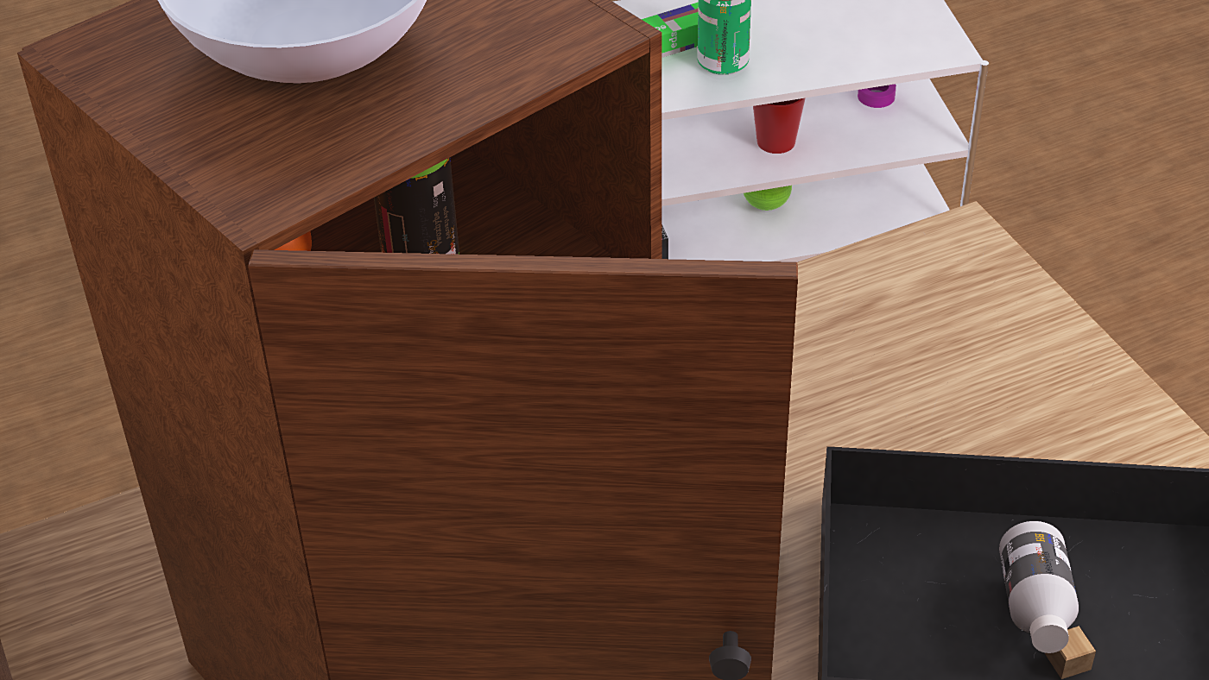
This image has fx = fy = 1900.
Estimate the real-world distance between the spot at pixel (750, 8) and the spot at pixel (233, 280). Report lengths in metres. Round it.
1.4 meters
Give me the depth of the block at (1073, 655). Report lengths in metres. Round it.
1.6 meters
How far off is the bottle at (1039, 583) from whoever took this picture (metres)? Round it.
1.6 meters
depth of the spot at pixel (116, 247)
Report lengths in metres. Round it.
1.2 meters
How far off is the spot at pixel (650, 613) from whoever took this picture (metres)? Round it.
1.2 meters
Tell me how far into the scene the spot at pixel (233, 280) sits, measured from the camera. Report lengths in metres. Round it.
1.1 meters
